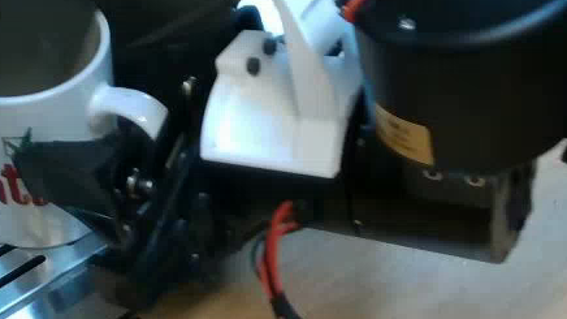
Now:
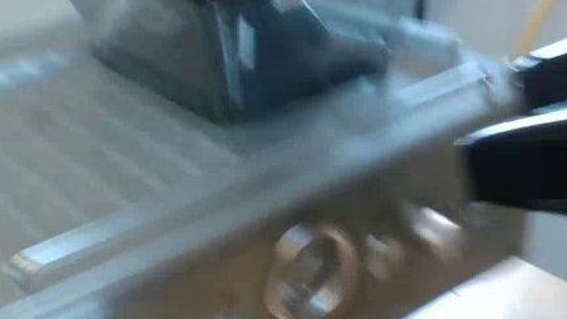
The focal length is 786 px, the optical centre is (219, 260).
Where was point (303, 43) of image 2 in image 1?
out of view
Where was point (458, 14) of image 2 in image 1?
out of view
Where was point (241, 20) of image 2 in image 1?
out of view
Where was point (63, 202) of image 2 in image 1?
out of view
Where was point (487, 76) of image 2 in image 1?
out of view
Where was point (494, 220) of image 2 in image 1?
out of view
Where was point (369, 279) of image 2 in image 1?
out of view
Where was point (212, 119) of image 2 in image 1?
out of view
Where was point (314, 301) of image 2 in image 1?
out of view
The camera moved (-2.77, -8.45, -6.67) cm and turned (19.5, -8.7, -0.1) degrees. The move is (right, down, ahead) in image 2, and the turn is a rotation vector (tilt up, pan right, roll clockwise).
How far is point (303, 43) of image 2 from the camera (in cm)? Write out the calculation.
Match in image 1: out of view, so can't triangulate
Depth by eye ~ 37.1 cm
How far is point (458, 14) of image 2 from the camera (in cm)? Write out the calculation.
Match in image 1: out of view, so can't triangulate
Depth by eye ~ 127.3 cm
